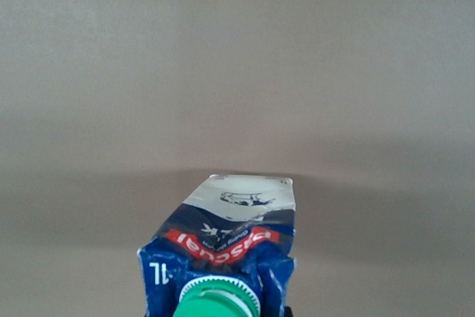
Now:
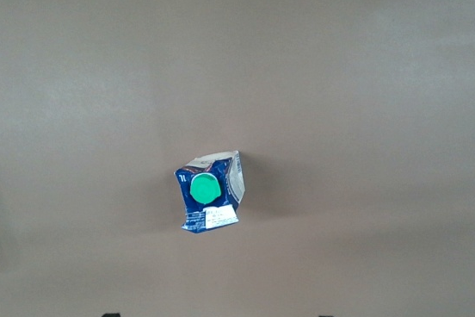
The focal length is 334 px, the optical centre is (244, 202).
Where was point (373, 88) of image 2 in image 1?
out of view
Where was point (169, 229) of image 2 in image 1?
hidden
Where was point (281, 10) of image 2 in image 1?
out of view
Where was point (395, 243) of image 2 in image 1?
out of view
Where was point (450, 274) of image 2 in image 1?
out of view
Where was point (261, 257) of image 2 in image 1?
out of view
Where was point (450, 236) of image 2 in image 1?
out of view
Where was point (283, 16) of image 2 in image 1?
out of view
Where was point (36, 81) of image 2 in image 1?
out of view
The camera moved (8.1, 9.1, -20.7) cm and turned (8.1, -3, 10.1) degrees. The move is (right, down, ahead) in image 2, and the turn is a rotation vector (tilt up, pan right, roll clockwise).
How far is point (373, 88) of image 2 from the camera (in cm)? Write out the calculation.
Same point in image 1: out of view, so can't triangulate
Estimated depth ≈ 52.6 cm
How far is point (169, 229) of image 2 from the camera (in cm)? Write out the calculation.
Same point in image 1: hidden, so can't triangulate
Estimated depth ≈ 58.7 cm
